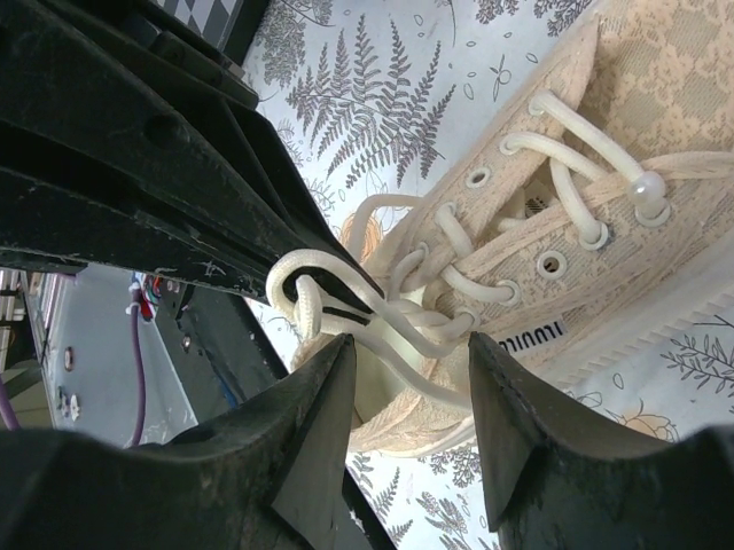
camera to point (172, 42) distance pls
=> About 13.6 cm.
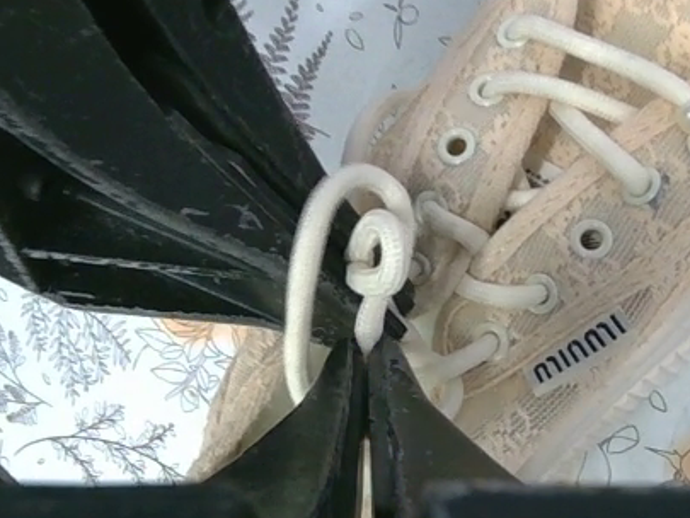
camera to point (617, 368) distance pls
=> About 15.6 cm.
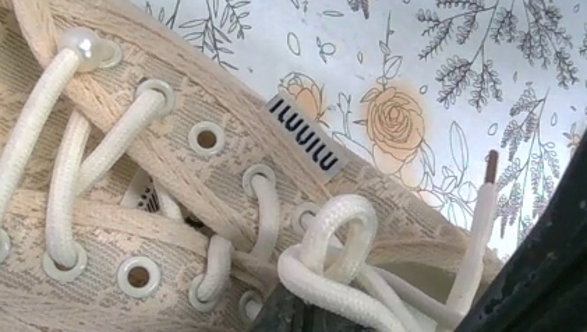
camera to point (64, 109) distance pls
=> About 13.6 cm.
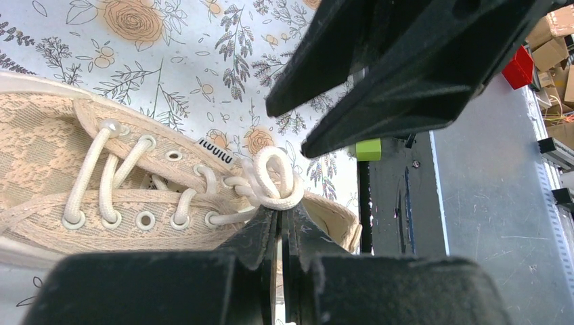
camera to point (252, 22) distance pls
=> About 29.6 cm.
